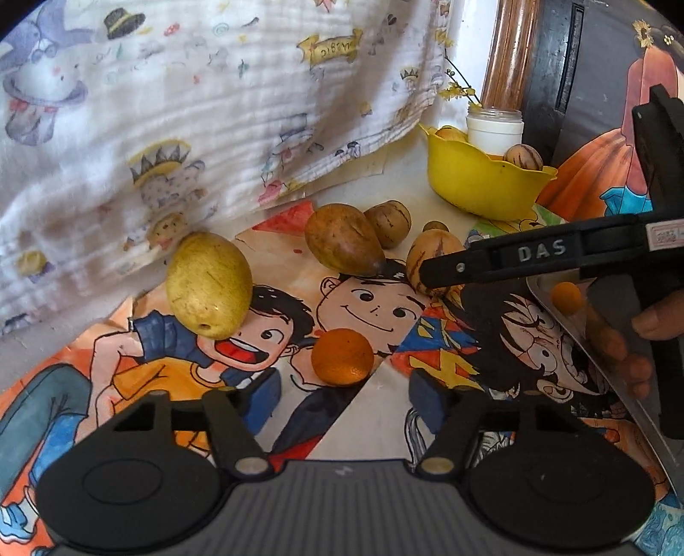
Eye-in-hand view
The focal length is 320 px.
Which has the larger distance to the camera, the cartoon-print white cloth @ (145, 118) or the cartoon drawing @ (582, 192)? the cartoon drawing
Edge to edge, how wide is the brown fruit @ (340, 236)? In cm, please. ~4.9 cm
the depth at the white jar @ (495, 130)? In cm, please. ~33.8 cm
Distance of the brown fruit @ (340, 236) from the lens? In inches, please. ~9.2 in
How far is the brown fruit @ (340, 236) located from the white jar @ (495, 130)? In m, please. ~0.283 m
